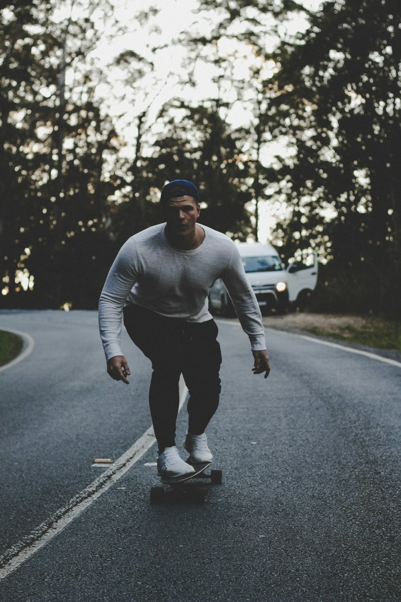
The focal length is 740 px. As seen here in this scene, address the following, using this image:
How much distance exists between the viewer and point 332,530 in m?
3.89

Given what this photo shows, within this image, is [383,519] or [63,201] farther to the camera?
[63,201]

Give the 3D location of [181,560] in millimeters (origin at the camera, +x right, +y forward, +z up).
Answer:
(-91, 3521, -1231)

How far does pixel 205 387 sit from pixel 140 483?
93 centimetres

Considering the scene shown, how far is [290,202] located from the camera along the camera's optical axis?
3847 cm

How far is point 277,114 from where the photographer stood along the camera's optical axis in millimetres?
38438

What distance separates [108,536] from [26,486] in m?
1.38

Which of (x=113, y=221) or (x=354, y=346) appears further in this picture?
(x=113, y=221)

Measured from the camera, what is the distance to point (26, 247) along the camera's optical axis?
143 ft

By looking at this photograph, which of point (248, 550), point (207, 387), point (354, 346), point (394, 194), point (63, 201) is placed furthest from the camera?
point (63, 201)

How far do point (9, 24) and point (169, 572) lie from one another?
47.8ft

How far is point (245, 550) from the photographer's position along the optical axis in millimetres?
3635

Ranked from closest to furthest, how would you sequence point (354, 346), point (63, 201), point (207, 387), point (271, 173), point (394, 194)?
1. point (207, 387)
2. point (354, 346)
3. point (394, 194)
4. point (271, 173)
5. point (63, 201)

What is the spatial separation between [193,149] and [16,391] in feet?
106

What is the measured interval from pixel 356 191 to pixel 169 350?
2808 cm

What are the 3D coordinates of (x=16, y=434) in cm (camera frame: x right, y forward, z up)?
(-177, 713, -128)

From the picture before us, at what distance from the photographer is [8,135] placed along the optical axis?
1071 inches

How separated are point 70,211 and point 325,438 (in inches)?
1551

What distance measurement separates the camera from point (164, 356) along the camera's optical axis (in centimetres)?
441

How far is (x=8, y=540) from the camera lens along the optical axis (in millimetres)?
3908

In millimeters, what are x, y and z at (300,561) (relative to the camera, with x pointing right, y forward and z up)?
(469, 3459, -1217)

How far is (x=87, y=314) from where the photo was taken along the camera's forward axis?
91.9ft
